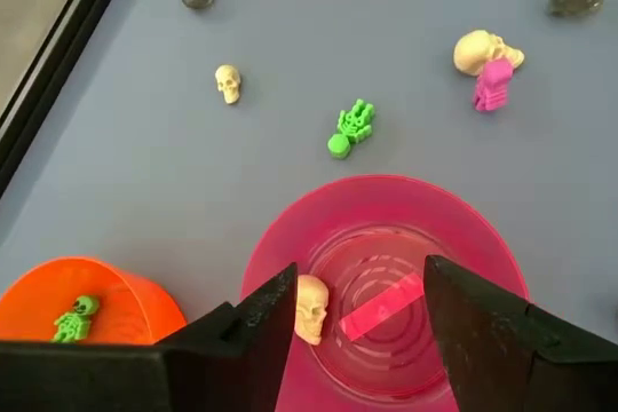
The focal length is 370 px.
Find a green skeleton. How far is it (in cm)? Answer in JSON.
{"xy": [74, 322], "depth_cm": 22.4}
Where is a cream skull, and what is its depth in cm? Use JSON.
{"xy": [313, 293], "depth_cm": 18.5}
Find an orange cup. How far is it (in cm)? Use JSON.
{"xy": [29, 314], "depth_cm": 21.4}
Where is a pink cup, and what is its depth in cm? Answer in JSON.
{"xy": [358, 232], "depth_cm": 20.0}
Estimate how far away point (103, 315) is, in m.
0.23
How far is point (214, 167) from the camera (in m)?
0.24
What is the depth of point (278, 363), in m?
0.08
